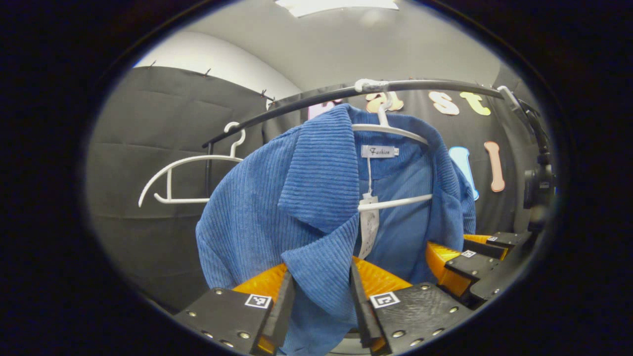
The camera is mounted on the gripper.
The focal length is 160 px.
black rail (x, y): column 297, row 104
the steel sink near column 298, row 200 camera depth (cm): not visible
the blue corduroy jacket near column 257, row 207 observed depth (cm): 11.3
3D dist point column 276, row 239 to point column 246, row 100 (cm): 128.4
